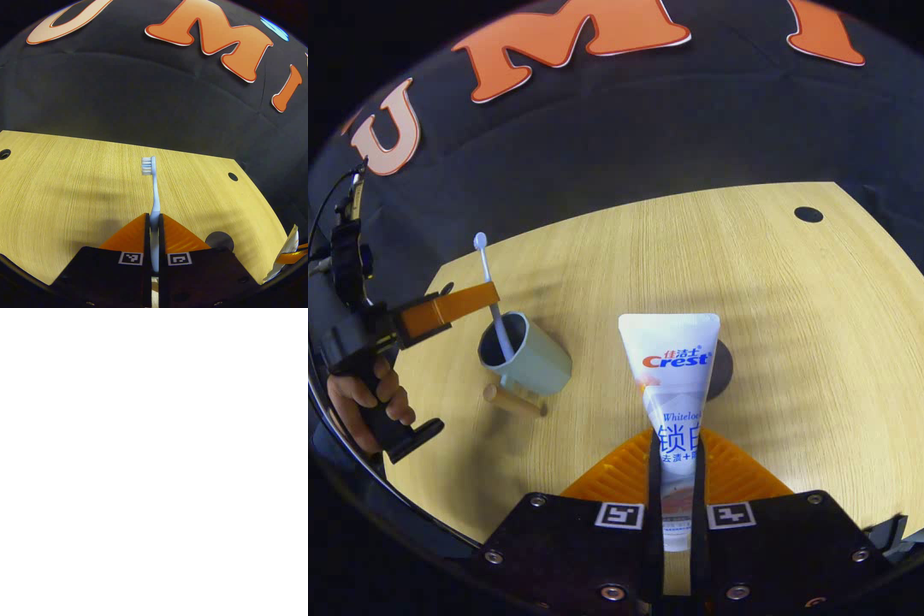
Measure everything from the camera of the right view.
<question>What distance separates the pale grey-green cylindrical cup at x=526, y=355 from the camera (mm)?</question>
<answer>255 mm.</answer>
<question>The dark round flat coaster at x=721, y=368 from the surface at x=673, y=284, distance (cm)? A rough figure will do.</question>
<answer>15 cm.</answer>
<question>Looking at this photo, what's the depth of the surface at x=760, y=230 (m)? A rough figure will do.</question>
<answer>0.36 m.</answer>
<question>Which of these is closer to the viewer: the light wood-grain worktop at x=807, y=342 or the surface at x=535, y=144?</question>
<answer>The light wood-grain worktop at x=807, y=342.</answer>
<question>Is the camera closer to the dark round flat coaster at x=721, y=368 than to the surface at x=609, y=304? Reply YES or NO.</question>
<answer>YES.</answer>
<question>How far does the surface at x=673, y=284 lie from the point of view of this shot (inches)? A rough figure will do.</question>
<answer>14 in.</answer>
